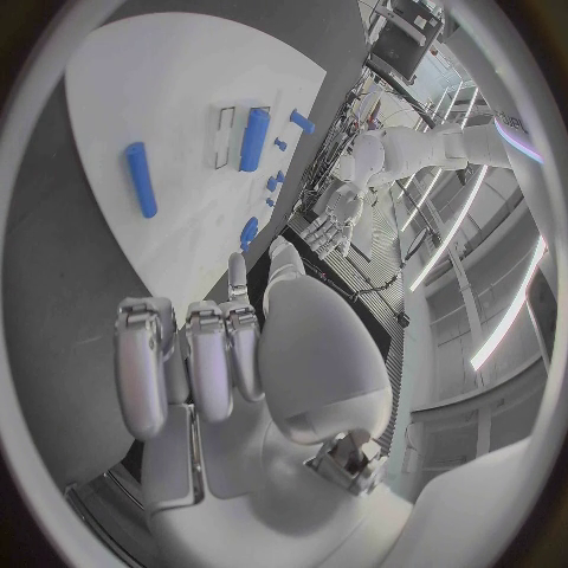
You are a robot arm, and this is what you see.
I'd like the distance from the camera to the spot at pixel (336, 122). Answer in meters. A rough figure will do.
The depth is 0.50 meters.

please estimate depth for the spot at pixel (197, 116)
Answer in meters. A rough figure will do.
Depth: 0.10 meters.

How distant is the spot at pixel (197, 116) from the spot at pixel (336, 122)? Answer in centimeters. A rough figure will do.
About 65 centimeters.

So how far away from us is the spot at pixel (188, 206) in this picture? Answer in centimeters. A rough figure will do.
16 centimeters from the camera.

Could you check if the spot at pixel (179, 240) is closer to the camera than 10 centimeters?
No.

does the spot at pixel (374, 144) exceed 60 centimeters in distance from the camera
No.

